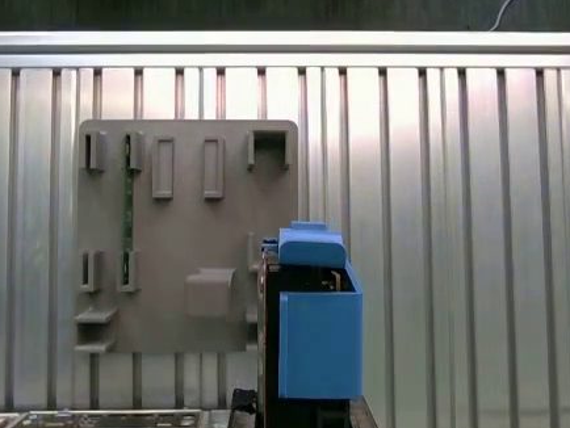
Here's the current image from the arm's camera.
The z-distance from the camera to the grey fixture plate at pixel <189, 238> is 0.484 m.
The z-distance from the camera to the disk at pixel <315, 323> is 0.119 m.
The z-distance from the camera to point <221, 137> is 0.479 m.
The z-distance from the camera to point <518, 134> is 0.517 m.
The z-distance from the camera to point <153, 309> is 0.481 m.
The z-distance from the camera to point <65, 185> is 0.485 m.
